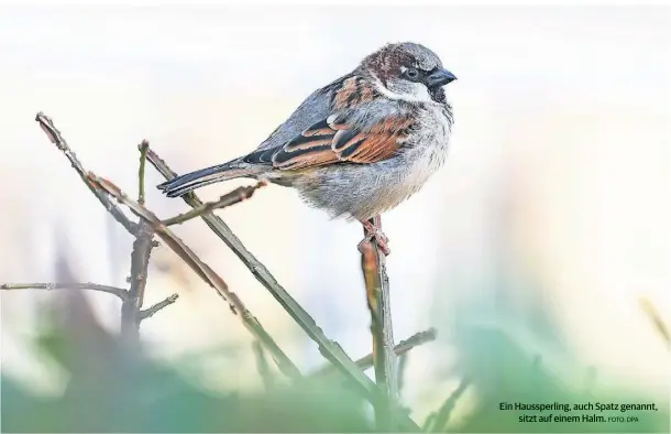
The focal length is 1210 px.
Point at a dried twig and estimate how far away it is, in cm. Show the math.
Position in the image: (202, 274)
Edge pixels: (90, 173), (299, 376)
Size in pixels = √((299 - 90)² + (376 - 173)²) = 291 px
Actual size ≈ 12.1 cm
Depth = focal length · actual size / size in pixels = 1210 · 12.1 / 291 = 50.3 cm
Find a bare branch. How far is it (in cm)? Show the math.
Position in the image: (281, 294)
Edge pixels: (149, 151), (406, 429)
Size in pixels = √((406 - 149)² + (429 - 151)²) = 379 px
Actual size ≈ 17.1 cm
Depth = focal length · actual size / size in pixels = 1210 · 17.1 / 379 = 54.6 cm
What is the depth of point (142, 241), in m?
0.552
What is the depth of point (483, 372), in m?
0.457
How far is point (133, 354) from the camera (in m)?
0.435
